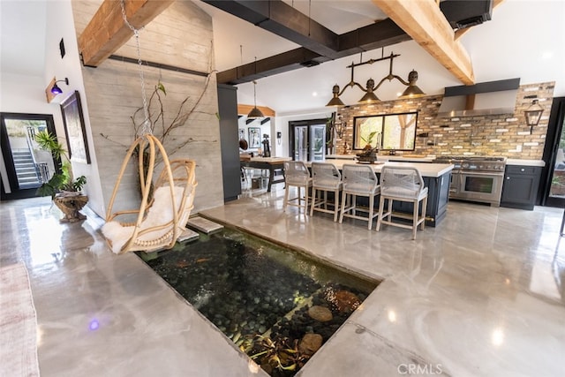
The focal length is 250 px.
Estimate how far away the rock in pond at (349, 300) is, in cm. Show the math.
Endpoints: (335, 300), (361, 300)
Physical size ≈ 23.0 cm
Size in pixels = 361 − 335 = 26 px
Distance from the camera = focal length × physical size / size in pixels = 250 × 23.0 / 26 = 221.2 cm
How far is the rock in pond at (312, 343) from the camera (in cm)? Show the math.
Endpoints: (299, 344), (322, 344)
Physical size ≈ 16.7 cm
Size in pixels = 322 − 299 = 23 px
Distance from the camera = focal length × physical size / size in pixels = 250 × 16.7 / 23 = 181.5 cm
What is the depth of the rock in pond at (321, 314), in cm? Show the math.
Endpoints: (307, 310), (332, 317)
Physical size ≈ 21.5 cm
Size in pixels = √((332 − 307)² + (317 − 310)²) = 26 px
Distance from the camera = focal length × physical size / size in pixels = 250 × 21.5 / 26 = 206.7 cm
